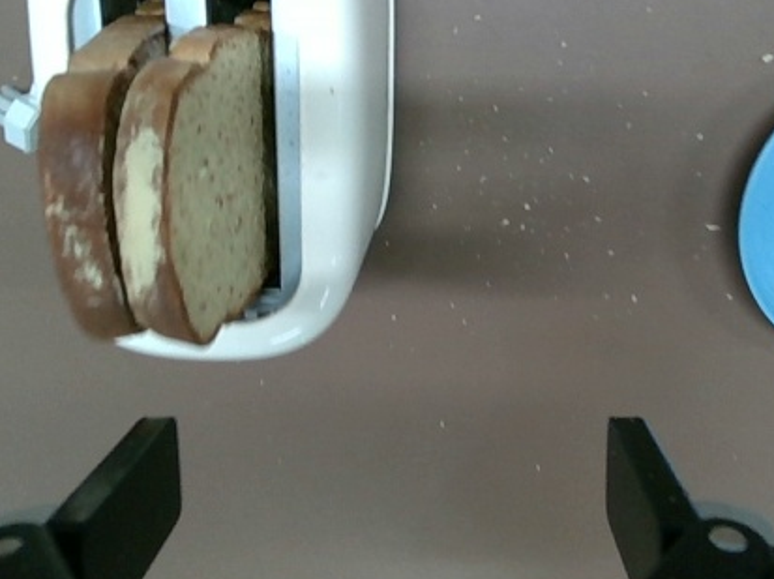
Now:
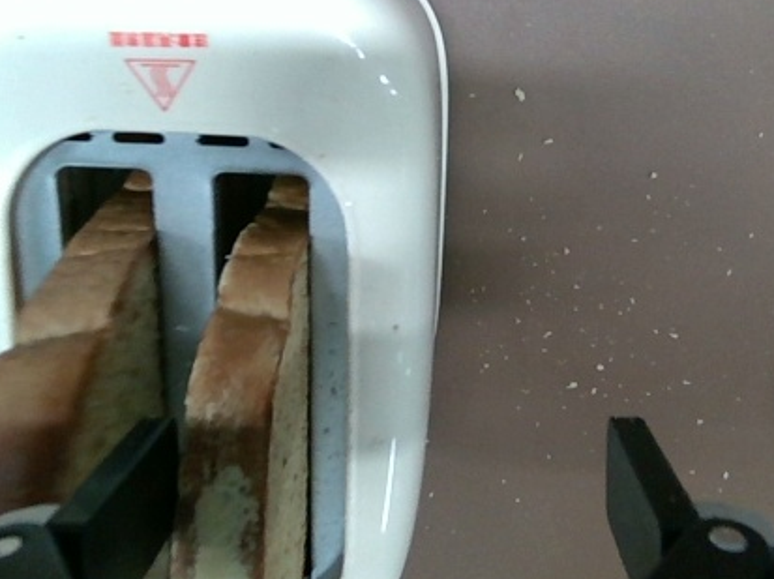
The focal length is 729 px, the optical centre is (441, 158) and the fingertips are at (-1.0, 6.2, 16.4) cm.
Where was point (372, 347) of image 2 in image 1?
[314, 103]
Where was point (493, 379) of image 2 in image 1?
[441, 218]
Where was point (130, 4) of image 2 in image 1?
out of view
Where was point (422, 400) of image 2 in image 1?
[359, 149]
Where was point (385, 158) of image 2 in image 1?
out of view
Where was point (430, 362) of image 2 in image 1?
[364, 125]
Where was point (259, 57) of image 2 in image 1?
out of view
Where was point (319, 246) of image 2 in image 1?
[278, 33]
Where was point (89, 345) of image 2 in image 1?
[113, 77]
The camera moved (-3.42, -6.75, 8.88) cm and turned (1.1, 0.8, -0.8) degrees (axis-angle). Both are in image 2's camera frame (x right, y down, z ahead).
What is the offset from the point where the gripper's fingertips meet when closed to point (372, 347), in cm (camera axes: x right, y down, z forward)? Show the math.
In image 1: (314, 103)
Lens distortion: small
Without the rotation = (314, 103) rotated by (-1.1, -0.8, 0.8) degrees = (304, 115)
Parallax in y = 115 − 347 = -232 px
Pixels from centre = 115 − 158 = -43 px
Depth = (focal length × move down − pixels from centre × move ahead) ÷ parallax = (729 × (-6.75) − (-43) × 8.88) ÷ (-232) = (-4920.75 − (-381.84)) ÷ (-232) = -4538.91 ÷ (-232) = 19.6 cm
Right of the camera = (x − centre x) × depth ÷ focal length = (372 − 441) × 19.6 ÷ 729 = -1.9 cm
Down from the camera = (y − centre y) × depth ÷ focal length = (347 − 158) × 19.6 ÷ 729 = 5.1 cm
Offset = (right, down, depth) − fingertips = (-1.9, 5.1, 19.6) − (-1.0, 6.2, 16.4) = (-0.9, -1.1, 3.2) cm
Is that point where the fingertips would close? no
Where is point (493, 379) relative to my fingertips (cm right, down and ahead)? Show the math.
In image 1: (441, 218)
Lens distortion: small
Without the rotation = (441, 218) rotated by (-1.1, -0.8, 0.8) degrees = (430, 232)
Parallax in y = 232 − 379 = -147 px
Pixels from centre = 232 − 158 = 74 px
Depth = (focal length × move down − pixels from centre × move ahead) ÷ parallax = (729 × (-6.75) − 74 × 8.88) ÷ (-147) = (-4920.75 − 657.12) ÷ (-147) = -5577.87 ÷ (-147) = 37.9 cm
Right of the camera = (x − centre x) × depth ÷ focal length = (493 − 441) × 37.9 ÷ 729 = 2.7 cm
Down from the camera = (y − centre y) × depth ÷ focal length = (379 − 158) × 37.9 ÷ 729 = 11.5 cm
Offset = (right, down, depth) − fingertips = (2.7, 11.5, 37.9) − (-1.0, 6.2, 16.4) = (3.7, 5.3, 21.5) cm
Is that point where the fingertips would close? no
